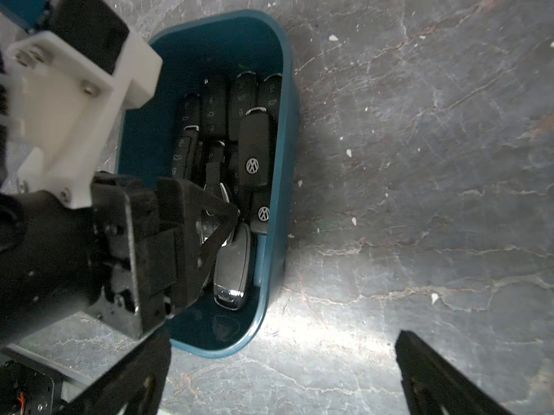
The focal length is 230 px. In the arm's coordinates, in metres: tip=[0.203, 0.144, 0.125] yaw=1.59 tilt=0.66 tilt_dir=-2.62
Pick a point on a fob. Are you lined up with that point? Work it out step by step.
Fob: pixel (233, 273)
Where the gripper would land if it went straight down: (334, 285)
Gap right in the image ≈ -0.093 m
Gap up in the image ≈ 0.007 m
Image right, in the arm's axes = (cos(yaw), sin(yaw)) = (cos(1.59), sin(1.59)) = (-0.019, 1.000)
Image up, in the arm's axes = (-sin(yaw), cos(yaw)) = (-1.000, -0.019)
Move = gap right · image right + gap up · image up = -0.093 · (-0.019, 1.000) + 0.007 · (-1.000, -0.019) = (-0.005, -0.093) m
New position = tip + move = (0.203, 0.144) + (-0.005, -0.093) = (0.198, 0.051) m
Distance to move = √((-0.005)² + (-0.093)²) = 0.093 m
Lined up (within 0.02 m)? 0.093 ≥ 0.02, so no
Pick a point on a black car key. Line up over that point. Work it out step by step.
Black car key: pixel (214, 87)
Where the gripper would land if it went straight down: (334, 285)
Gap right in the image ≈ -0.117 m
Gap up in the image ≈ 0.181 m
Image right, in the arm's axes = (cos(yaw), sin(yaw)) = (cos(1.59), sin(1.59)) = (-0.019, 1.000)
Image up, in the arm's axes = (-sin(yaw), cos(yaw)) = (-1.000, -0.019)
Move = gap right · image right + gap up · image up = -0.117 · (-0.019, 1.000) + 0.181 · (-1.000, -0.019) = (-0.179, -0.120) m
New position = tip + move = (0.203, 0.144) + (-0.179, -0.120) = (0.024, 0.024) m
Distance to move = √((-0.179)² + (-0.120)²) = 0.216 m
Lined up before moving (within 0.02 m)? 0.216 ≥ 0.02, so no
